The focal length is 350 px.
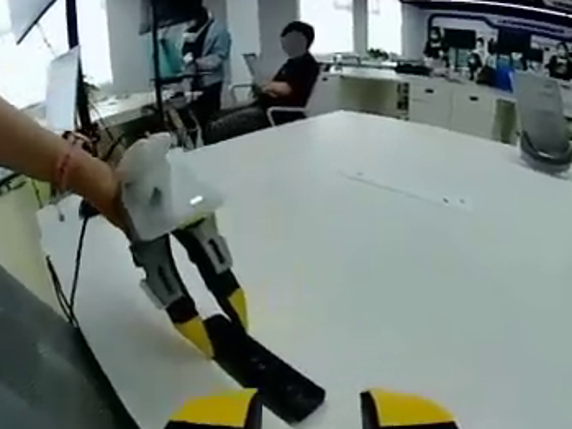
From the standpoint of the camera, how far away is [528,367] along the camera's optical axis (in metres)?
0.264

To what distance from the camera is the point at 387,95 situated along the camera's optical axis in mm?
2637

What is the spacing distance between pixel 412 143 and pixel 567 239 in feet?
1.798

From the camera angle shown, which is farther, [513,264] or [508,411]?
[513,264]

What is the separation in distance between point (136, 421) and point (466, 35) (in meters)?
3.960

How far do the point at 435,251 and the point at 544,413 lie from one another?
0.919 ft

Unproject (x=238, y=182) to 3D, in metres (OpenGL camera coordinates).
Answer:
(-0.101, 0.068, -0.725)

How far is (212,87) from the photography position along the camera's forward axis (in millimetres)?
2236

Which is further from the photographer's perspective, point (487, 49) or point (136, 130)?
point (487, 49)

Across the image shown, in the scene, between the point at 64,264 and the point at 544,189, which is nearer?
the point at 64,264

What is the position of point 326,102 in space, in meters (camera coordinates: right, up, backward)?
(0.359, 1.026, -3.013)

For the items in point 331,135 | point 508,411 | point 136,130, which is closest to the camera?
point 508,411

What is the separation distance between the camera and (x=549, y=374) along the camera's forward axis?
0.817 ft

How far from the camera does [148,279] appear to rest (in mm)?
287

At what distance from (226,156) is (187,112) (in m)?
1.549

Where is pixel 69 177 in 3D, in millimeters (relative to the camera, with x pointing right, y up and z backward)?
(-199, 37, -272)

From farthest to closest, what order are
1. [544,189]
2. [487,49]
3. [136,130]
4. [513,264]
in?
[487,49] > [136,130] > [544,189] > [513,264]

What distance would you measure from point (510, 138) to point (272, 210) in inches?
83.25

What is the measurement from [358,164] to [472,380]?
0.584m

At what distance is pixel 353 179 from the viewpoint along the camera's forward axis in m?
0.703

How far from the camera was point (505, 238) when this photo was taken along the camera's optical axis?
0.471 metres

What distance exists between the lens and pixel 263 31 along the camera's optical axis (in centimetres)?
312.6

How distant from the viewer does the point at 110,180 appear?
0.915ft
